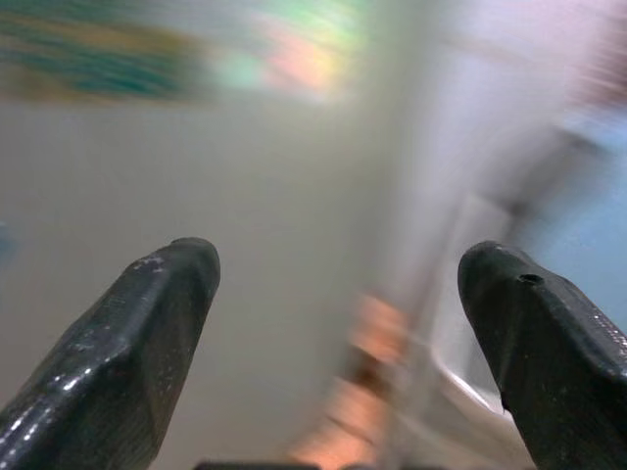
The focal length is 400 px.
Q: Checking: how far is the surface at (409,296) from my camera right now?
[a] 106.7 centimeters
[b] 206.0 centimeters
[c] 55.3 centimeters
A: [a] 106.7 centimeters
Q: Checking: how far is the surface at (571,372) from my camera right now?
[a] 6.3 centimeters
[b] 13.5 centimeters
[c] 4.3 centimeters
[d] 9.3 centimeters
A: [a] 6.3 centimeters
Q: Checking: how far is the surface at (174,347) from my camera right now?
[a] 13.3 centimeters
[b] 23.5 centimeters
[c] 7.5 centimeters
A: [c] 7.5 centimeters
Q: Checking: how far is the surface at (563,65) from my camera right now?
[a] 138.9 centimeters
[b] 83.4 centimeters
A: [b] 83.4 centimeters
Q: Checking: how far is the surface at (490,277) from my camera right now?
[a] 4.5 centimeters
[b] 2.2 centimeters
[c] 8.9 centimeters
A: [c] 8.9 centimeters
